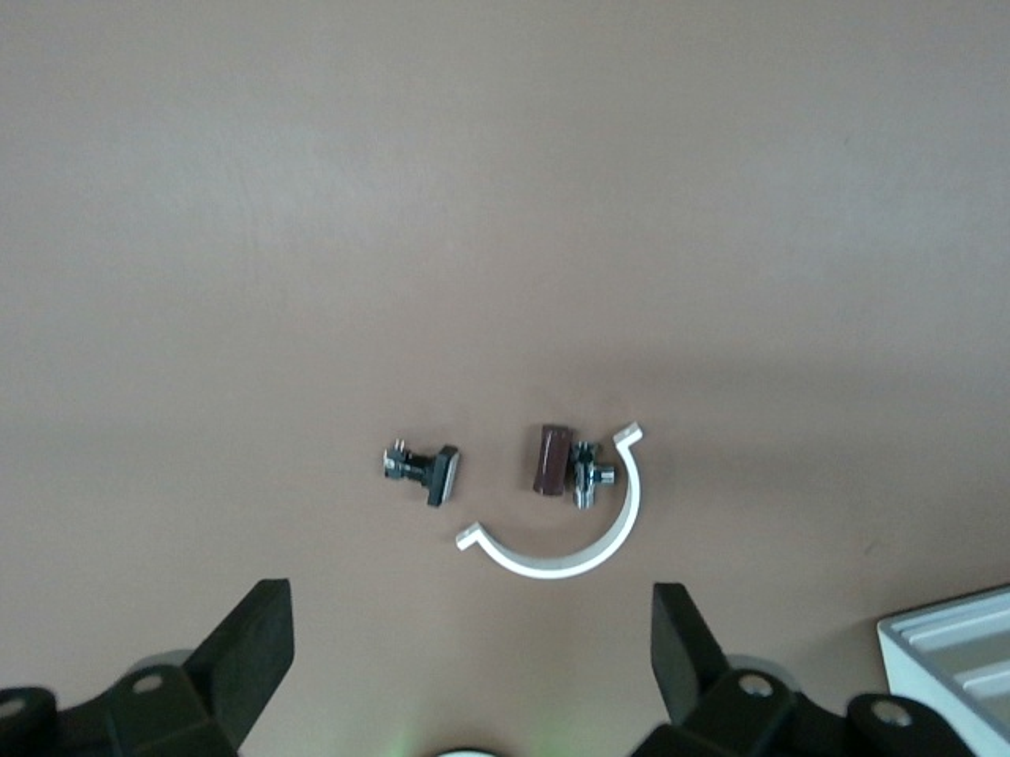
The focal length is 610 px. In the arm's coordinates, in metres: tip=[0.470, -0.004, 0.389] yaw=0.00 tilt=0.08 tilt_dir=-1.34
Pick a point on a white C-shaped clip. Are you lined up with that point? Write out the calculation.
White C-shaped clip: pixel (597, 552)
Where the gripper would land: (490, 383)
Offset right in the image ≈ 0.095 m
Offset up in the image ≈ -0.161 m
Image right, in the arm's axes = (cos(yaw), sin(yaw)) = (cos(0.00), sin(0.00)) = (1.000, 0.000)
Image up, in the arm's axes = (-sin(yaw), cos(yaw)) = (0.000, 1.000)
Move = offset right × image right + offset up × image up = 0.095 × (1.000, 0.000) + (-0.161) × (0.000, 1.000) = (0.095, -0.161) m
Target = tip + move = (0.470, -0.004) + (0.095, -0.161) = (0.565, -0.165) m
Distance to move = √(0.095² + (-0.161)²) = 0.187 m
Lined up (within 0.02 m)? 0.187 ≥ 0.02, so no
